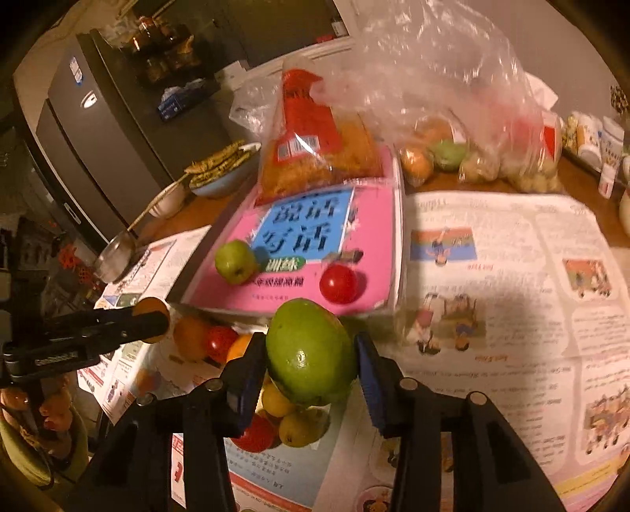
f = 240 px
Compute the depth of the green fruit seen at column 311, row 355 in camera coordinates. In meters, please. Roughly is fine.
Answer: I'd estimate 0.10 m.
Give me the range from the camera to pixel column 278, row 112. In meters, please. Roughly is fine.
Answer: 0.32 m.
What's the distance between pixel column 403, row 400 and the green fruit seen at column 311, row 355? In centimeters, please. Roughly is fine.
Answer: About 4 cm, straight-line.
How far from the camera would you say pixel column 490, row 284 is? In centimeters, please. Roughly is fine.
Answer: 15 cm, roughly.
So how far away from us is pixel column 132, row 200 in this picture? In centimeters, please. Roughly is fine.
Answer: 87 cm.
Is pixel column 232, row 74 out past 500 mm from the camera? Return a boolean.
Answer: True
